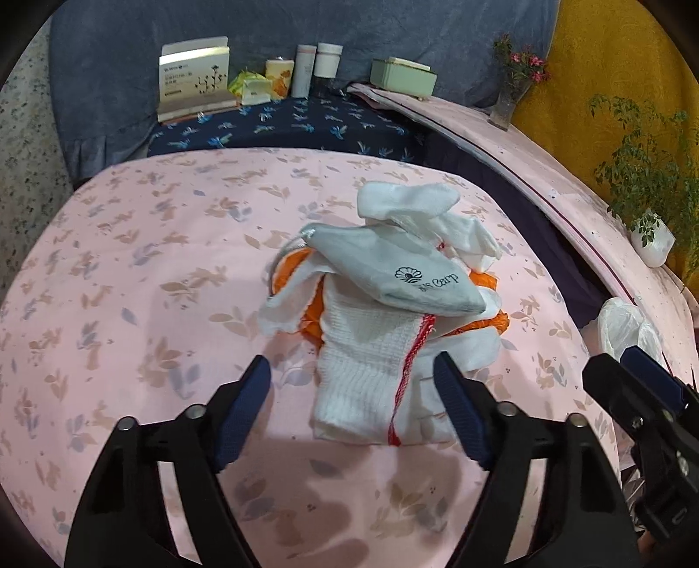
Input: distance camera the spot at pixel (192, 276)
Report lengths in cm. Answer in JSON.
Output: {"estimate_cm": 17.6}
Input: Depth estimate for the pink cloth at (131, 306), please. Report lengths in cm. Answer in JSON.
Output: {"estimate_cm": 14.8}
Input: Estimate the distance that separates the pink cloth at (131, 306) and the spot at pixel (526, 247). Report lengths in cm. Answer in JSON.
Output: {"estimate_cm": 41.8}
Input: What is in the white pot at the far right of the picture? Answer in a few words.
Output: A leafy green plant
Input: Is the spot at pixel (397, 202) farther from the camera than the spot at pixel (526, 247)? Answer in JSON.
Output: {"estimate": false}
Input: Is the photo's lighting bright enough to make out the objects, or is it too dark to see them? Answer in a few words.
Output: Bright enough to see
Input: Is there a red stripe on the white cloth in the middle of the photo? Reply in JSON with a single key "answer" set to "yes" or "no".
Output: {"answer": "yes"}
